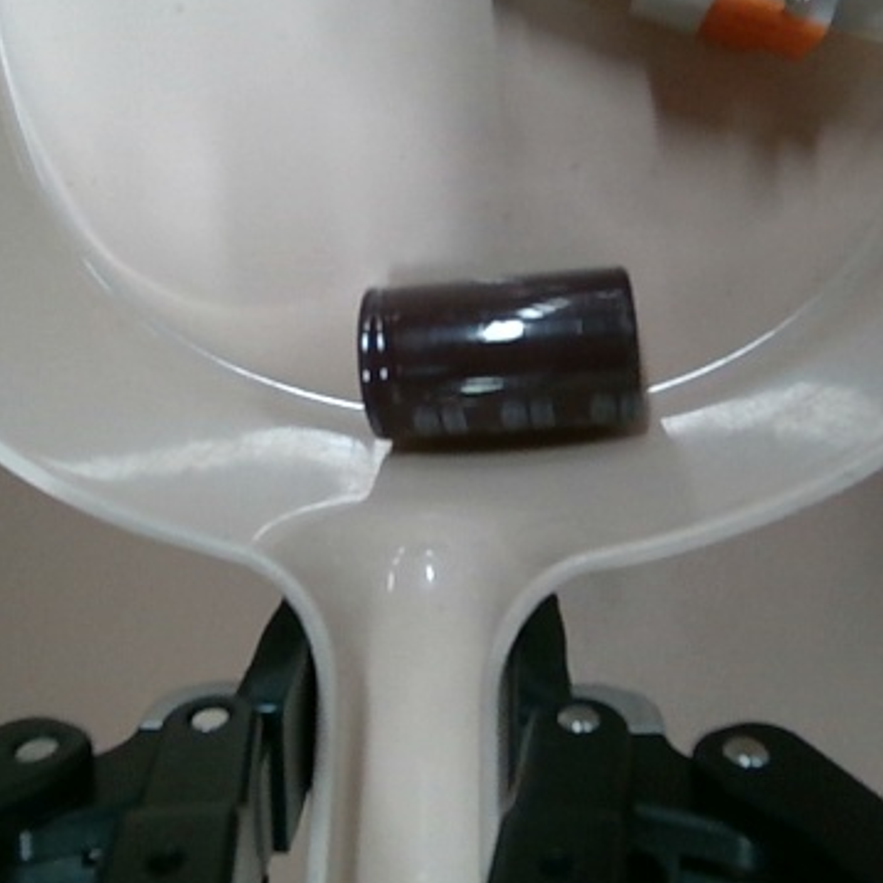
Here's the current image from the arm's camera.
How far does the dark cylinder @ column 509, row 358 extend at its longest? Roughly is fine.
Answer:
2 inches
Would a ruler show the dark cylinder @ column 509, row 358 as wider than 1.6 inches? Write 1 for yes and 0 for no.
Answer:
0
